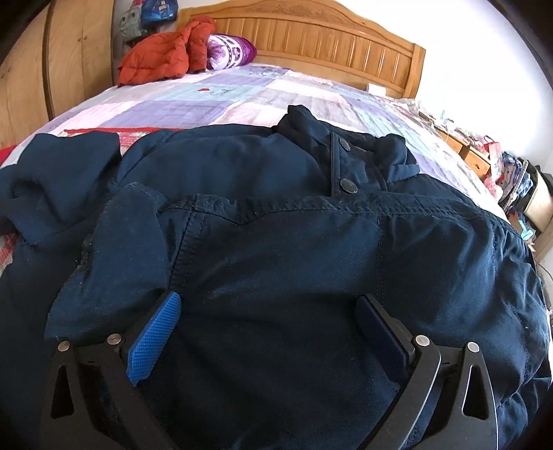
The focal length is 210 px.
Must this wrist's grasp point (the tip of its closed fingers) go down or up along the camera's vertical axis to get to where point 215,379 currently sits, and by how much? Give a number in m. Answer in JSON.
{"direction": "down", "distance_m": 0.033}

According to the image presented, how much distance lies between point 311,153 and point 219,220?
121 millimetres

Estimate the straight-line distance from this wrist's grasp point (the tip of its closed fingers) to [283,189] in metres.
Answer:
0.081

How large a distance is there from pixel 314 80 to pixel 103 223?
1.436 meters

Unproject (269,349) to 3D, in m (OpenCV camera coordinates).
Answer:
(-0.001, 0.058, 0.096)

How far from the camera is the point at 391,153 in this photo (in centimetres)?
20.7

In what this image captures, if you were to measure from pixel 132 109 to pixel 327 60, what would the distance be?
57.75 inches

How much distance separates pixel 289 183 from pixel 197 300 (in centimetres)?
11.3

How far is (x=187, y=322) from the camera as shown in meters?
0.103

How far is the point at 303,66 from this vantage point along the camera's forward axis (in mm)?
1232

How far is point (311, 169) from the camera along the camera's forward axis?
18.3 cm

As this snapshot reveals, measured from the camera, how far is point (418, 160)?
38.6cm

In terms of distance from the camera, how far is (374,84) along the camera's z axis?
1206mm

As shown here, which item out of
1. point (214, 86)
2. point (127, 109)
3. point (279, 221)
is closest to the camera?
point (279, 221)

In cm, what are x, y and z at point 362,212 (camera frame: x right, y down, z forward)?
(6.6, -1.6, 14.3)

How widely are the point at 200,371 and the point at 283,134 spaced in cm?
22.4

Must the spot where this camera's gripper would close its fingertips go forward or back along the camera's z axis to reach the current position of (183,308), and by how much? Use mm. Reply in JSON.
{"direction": "back", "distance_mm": 21}

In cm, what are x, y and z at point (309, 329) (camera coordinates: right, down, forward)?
(2.0, 5.0, 10.3)

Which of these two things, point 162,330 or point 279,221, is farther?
point 279,221

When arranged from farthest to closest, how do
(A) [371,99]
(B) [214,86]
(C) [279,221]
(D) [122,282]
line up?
(A) [371,99]
(B) [214,86]
(C) [279,221]
(D) [122,282]

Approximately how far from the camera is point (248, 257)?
0.119 meters

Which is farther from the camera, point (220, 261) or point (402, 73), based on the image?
point (402, 73)

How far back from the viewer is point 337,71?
1.203m

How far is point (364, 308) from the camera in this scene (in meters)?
0.096

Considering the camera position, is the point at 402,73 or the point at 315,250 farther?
the point at 402,73

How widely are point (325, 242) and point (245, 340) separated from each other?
2.82 inches

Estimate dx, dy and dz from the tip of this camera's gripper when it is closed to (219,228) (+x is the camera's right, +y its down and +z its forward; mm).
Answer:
(-34, -40, 5)
